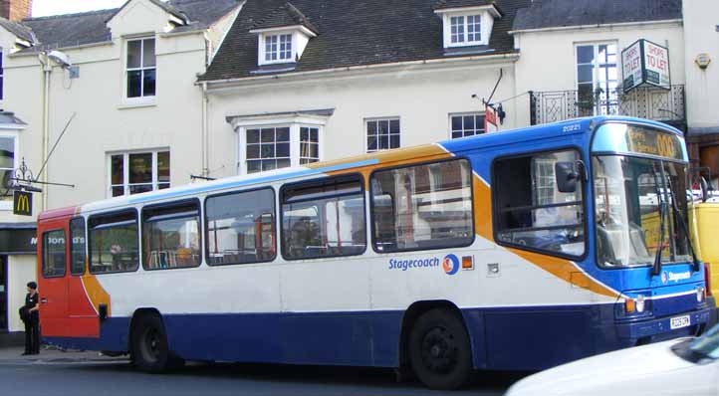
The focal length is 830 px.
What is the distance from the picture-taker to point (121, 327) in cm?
1420

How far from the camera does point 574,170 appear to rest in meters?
8.63

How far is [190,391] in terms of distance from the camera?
11086 millimetres

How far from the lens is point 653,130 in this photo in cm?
946

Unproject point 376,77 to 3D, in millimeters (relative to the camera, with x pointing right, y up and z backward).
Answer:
(440, 3054, -20828)

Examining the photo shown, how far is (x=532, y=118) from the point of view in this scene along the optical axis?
19234 mm

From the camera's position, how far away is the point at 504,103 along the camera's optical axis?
19.8 m

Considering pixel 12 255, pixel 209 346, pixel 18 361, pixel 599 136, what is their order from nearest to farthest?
pixel 599 136 < pixel 209 346 < pixel 18 361 < pixel 12 255

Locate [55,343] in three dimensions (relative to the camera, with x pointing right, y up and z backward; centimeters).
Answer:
(-568, -272, -1540)

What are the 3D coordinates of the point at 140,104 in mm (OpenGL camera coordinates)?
(-6125, 2609, -23125)

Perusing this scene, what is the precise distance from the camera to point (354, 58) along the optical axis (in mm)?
21359

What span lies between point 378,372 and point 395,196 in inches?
135

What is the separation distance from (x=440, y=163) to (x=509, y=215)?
45.6 inches

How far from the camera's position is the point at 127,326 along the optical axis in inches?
555

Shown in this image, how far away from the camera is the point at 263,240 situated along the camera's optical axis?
11.8 meters

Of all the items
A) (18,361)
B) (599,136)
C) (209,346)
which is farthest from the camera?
(18,361)

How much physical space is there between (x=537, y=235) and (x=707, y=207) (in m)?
6.33

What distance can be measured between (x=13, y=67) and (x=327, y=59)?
9.72 m

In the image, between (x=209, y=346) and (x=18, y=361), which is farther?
(x=18, y=361)

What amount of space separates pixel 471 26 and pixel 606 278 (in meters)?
13.2

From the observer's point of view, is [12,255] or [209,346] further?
[12,255]

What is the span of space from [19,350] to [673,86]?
17262 millimetres
